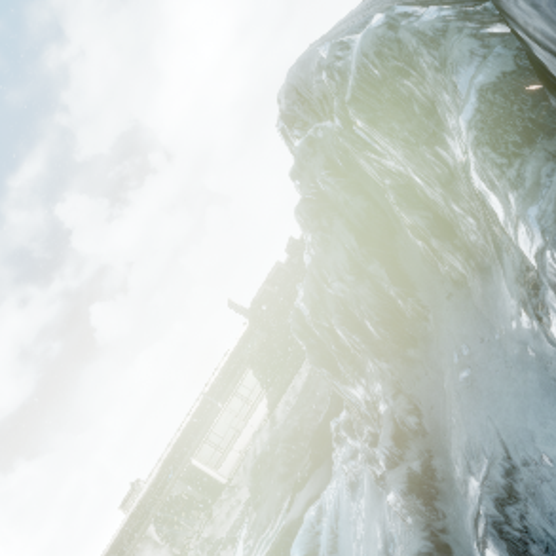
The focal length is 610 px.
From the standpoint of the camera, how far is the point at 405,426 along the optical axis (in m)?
6.80

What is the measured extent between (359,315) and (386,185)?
1.64 m

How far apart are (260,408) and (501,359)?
3417cm

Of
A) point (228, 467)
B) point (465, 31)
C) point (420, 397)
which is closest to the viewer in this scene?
point (465, 31)

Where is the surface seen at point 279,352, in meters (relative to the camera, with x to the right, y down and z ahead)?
(0.00, 5.00, 39.79)

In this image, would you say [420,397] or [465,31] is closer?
[465,31]

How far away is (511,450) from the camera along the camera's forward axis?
5.45 m

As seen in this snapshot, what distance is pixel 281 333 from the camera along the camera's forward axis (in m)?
40.1

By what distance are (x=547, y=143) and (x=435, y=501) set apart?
11.8 ft

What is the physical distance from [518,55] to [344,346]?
4073mm

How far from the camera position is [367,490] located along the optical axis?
9.46m

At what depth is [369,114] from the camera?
618 centimetres

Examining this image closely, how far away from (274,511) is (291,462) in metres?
1.87

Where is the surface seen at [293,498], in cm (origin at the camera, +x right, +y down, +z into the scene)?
(41, 637, 1707)

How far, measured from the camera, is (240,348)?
42.0m

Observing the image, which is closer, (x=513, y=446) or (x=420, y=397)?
(x=513, y=446)

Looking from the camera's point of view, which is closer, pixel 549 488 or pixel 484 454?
pixel 549 488

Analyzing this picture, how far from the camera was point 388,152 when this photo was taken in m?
6.50

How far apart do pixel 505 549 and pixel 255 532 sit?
61.7 ft

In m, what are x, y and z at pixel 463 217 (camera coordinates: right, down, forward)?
(1.68, -0.52, 5.95)

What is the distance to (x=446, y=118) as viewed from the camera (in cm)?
559

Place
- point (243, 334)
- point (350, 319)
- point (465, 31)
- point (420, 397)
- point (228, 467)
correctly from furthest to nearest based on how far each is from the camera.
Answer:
point (243, 334) → point (228, 467) → point (350, 319) → point (420, 397) → point (465, 31)

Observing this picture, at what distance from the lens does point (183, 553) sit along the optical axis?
35784 mm
